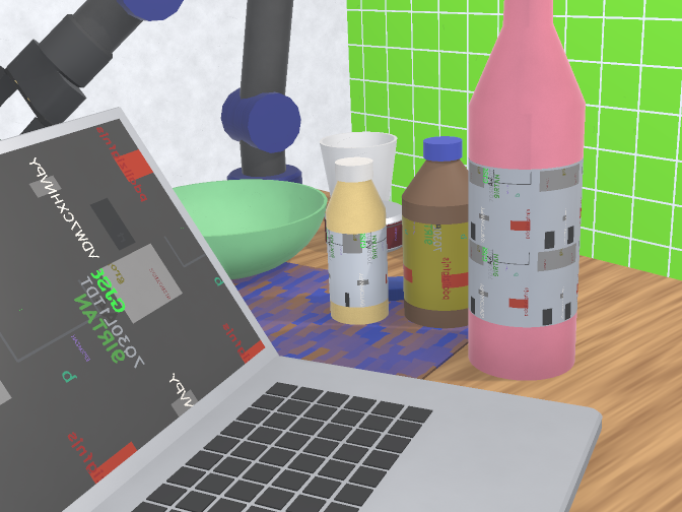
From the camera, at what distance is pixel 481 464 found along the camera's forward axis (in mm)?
525

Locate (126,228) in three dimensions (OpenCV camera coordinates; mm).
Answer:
(-142, -18, 613)

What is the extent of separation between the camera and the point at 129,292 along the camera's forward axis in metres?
0.59

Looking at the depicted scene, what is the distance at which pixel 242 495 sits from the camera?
0.50 meters

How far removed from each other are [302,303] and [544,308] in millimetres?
238

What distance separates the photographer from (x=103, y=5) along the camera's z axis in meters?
0.91

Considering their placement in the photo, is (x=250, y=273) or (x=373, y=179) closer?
(x=250, y=273)

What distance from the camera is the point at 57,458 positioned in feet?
1.62

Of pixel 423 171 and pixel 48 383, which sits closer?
pixel 48 383

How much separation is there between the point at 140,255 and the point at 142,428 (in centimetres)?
12.2

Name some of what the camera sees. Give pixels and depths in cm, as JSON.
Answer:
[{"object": "bottle", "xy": [356, 245], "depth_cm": 72.9}, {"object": "bowl", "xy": [252, 214], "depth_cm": 96.9}]

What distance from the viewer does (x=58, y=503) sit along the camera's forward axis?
481mm

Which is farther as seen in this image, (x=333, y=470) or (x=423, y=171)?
(x=423, y=171)

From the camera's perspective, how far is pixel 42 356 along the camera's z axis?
516 millimetres

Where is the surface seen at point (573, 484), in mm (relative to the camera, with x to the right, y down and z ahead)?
(125, 123, 506)

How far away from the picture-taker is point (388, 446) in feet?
1.79

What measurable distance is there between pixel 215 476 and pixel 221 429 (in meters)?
0.06

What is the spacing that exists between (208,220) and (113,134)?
0.32 metres
